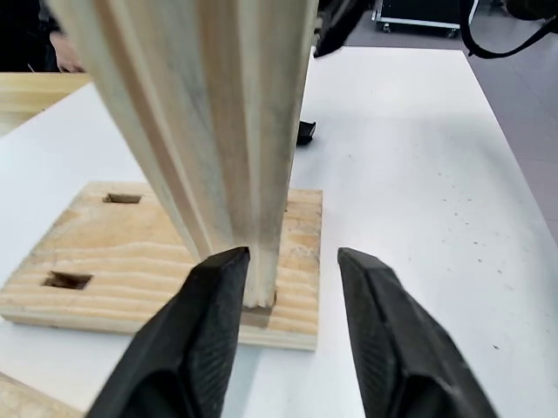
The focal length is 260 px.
Taking depth into account, pixel x=452, y=122 and pixel x=412, y=212 are 20.1 centimetres apart.
As for pixel x=93, y=235 and pixel x=452, y=122, the farther away is pixel x=452, y=122.
The range from the camera to pixel x=395, y=152 is 33.0 centimetres.
Measured in 3D, the distance from pixel x=266, y=115 to pixel x=93, y=235 is 21.5 centimetres.
